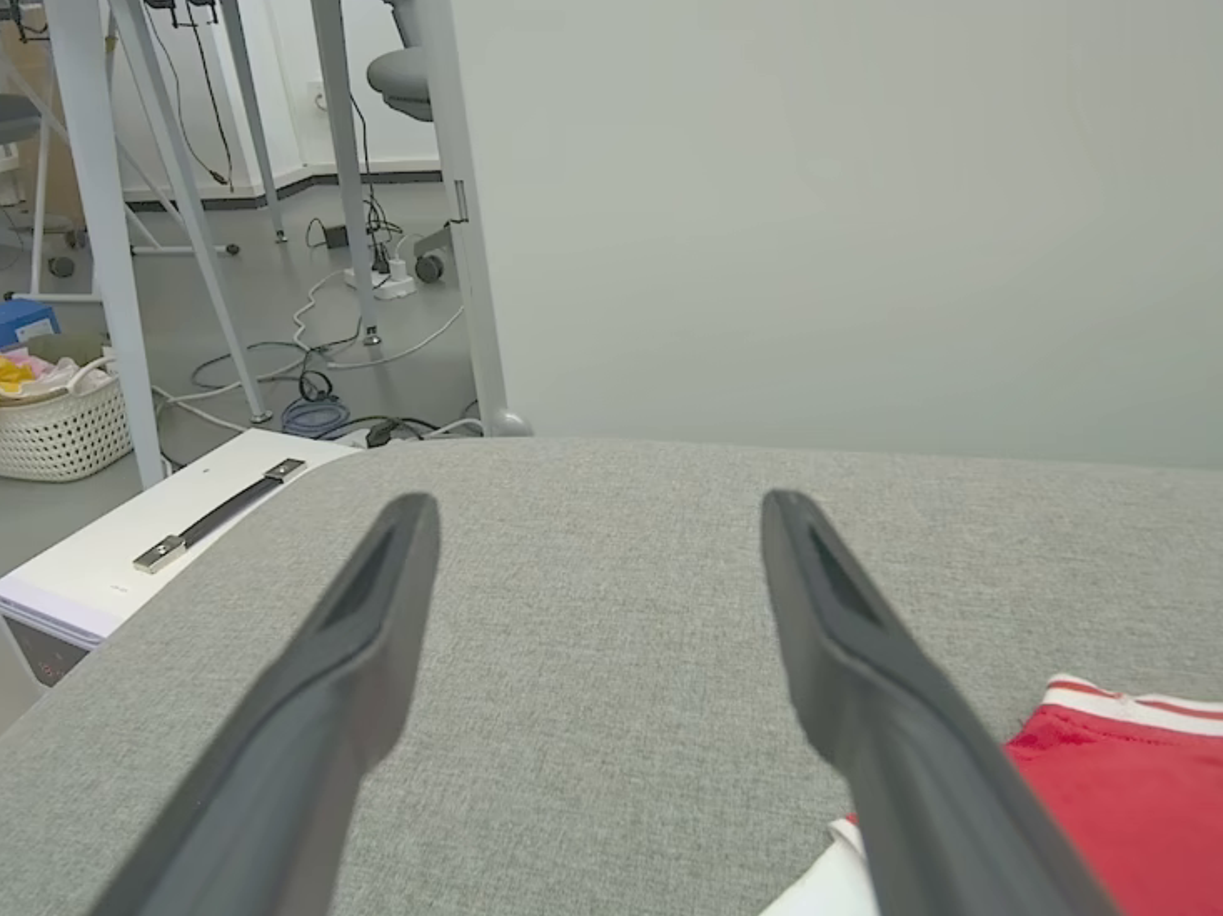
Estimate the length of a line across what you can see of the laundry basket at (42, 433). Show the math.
Real span ~ 12.7 cm
Edges: (30, 402), (62, 482)
Span in the image = sqrt((62 - 30)**2 + (482 - 402)**2) = 86 px
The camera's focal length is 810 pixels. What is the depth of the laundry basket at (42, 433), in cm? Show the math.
Distance = focal length * real span / span in the image = 810 * 12.7 / 86 = 119.6 cm
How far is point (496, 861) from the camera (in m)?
0.235
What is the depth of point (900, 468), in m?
0.406
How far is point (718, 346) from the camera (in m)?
0.667
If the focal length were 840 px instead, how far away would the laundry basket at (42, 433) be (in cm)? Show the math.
Distance = focal length * real span / span in the image = 840 * 12.7 / 86 = 124.0 cm
